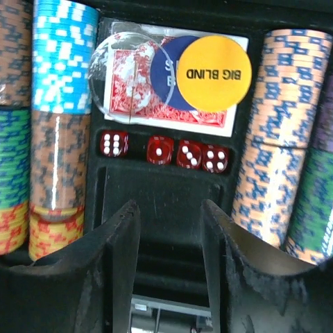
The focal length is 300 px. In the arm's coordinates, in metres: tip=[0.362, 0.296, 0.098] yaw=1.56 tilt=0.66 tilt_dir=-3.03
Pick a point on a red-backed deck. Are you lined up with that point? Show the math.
Red-backed deck: at (114, 104)
Going straight down, the gripper lands at: (180, 171)
Gap right in the image ≈ -0.046 m
Gap up in the image ≈ 0.050 m
Image right, in the arm's axes = (cos(yaw), sin(yaw)) = (cos(1.56), sin(1.56)) = (0.011, 1.000)
Image up, in the arm's axes = (-sin(yaw), cos(yaw)) = (-1.000, 0.011)
Move = gap right × image right + gap up × image up = -0.046 × (0.011, 1.000) + 0.050 × (-1.000, 0.011) = (-0.051, -0.045) m
New position = tip + move = (0.362, 0.296) + (-0.051, -0.045) = (0.311, 0.251) m
Distance to move = √((-0.051)² + (-0.045)²) = 0.068 m
Lined up (within 0.02 m)? 0.068 ≥ 0.02, so no
